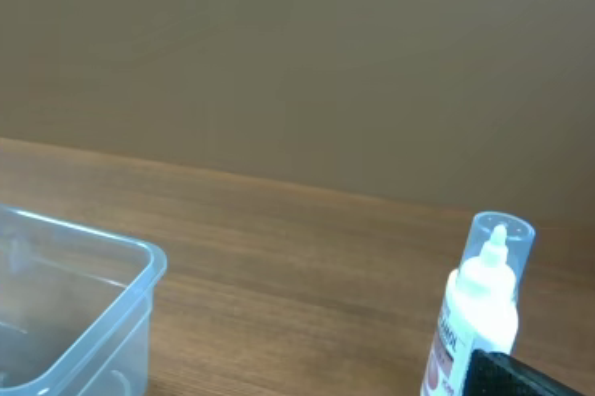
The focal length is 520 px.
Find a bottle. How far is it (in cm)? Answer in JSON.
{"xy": [478, 321], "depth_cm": 26.6}
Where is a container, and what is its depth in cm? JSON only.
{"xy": [50, 337], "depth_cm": 37.4}
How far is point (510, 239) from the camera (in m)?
0.263
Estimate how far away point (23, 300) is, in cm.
37.9
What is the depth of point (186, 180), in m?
0.641
